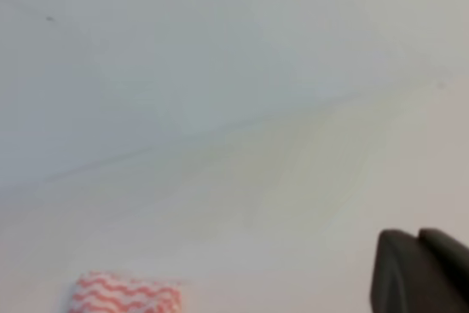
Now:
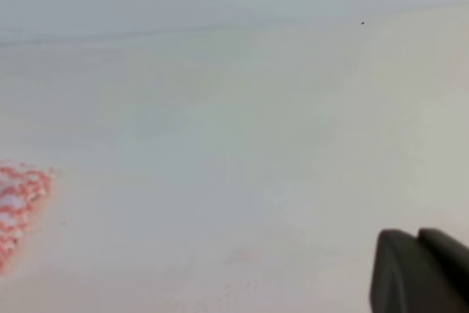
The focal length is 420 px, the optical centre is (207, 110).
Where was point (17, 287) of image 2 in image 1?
out of view
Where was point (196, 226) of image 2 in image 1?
out of view
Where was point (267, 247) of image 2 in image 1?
out of view
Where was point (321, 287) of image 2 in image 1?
out of view
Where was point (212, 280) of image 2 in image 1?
out of view
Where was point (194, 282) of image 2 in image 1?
out of view
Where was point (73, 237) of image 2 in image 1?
out of view
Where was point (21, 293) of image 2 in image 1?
out of view
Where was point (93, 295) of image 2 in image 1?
out of view
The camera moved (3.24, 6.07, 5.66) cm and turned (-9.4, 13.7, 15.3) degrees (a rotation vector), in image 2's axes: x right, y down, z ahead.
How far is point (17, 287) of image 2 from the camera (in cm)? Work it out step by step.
In image 1: out of view, so can't triangulate
Estimated depth ≈ 26.9 cm
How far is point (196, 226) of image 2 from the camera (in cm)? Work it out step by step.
In image 1: out of view, so can't triangulate
Estimated depth ≈ 30.7 cm
